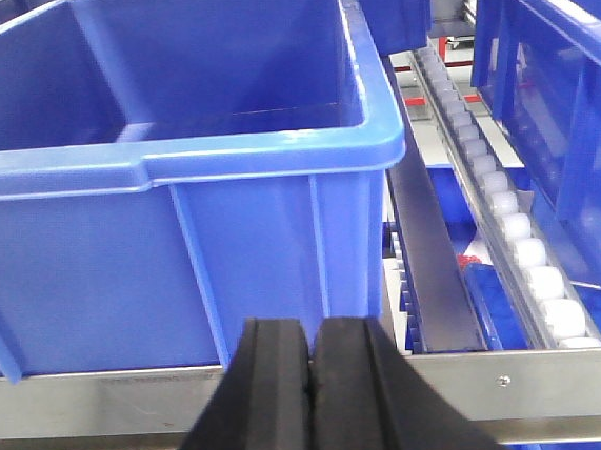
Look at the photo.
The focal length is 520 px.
The surface at (133, 350) sits 12.8 inches from the camera.
Seen from the camera, the surface at (19, 113) lies at a depth of 19.9 inches.
In this image, the depth of the surface at (7, 116) is roughly 19.3 inches.
The surface at (260, 278) is at a depth of 11.4 inches.
From where the picture was taken, the surface at (228, 216) is about 10.3 inches away.
